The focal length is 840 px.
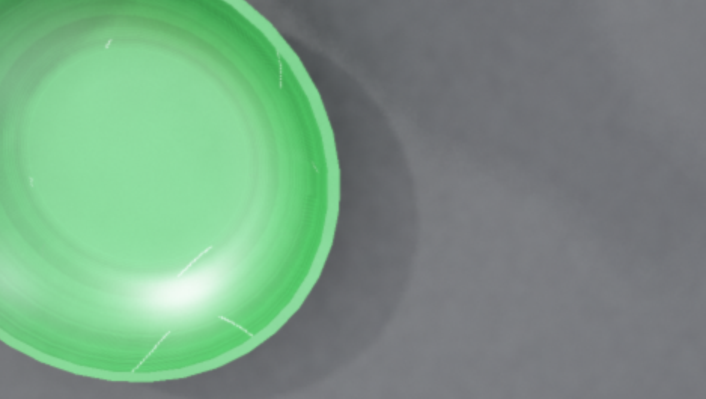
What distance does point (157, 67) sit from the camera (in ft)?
0.76

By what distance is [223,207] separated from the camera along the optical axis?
24.4 centimetres

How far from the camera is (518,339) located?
0.26m

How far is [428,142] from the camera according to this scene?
0.787 feet

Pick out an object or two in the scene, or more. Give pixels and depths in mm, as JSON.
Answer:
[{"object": "bowl", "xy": [113, 163], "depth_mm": 242}]

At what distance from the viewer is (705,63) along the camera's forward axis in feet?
0.75

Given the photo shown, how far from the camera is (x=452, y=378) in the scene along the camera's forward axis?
10.37 inches
